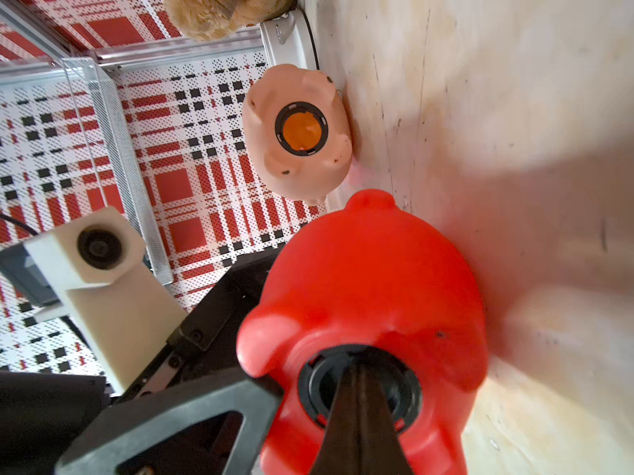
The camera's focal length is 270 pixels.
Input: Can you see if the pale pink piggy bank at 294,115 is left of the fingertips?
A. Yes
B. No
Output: A
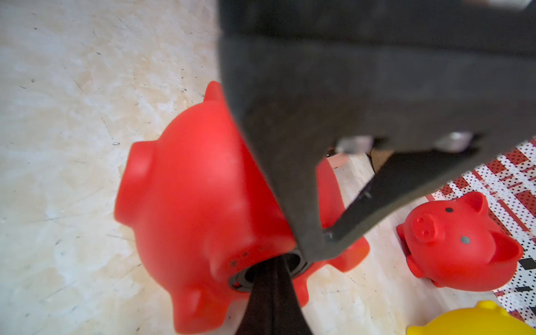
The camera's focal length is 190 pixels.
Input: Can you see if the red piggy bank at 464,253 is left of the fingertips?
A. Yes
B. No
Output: B
